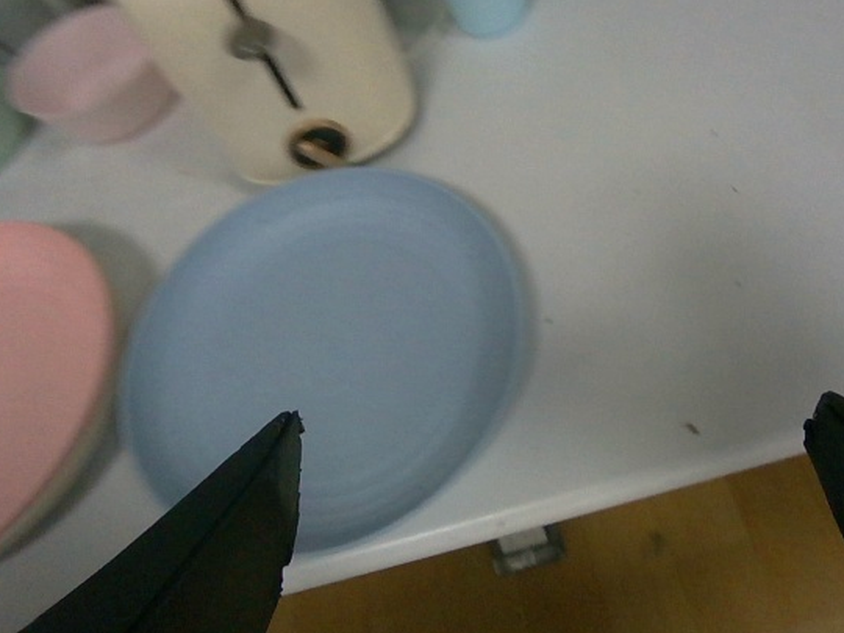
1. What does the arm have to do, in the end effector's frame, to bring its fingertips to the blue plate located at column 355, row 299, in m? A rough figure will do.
0.08 m left; 0.13 m down; 0.24 m forward
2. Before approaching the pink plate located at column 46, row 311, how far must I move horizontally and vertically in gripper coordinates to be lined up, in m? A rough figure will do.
0.29 m left; 0.15 m down
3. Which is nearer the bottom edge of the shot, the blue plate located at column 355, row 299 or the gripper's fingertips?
The gripper's fingertips
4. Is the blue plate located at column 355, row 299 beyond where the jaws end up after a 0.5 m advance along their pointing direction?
No
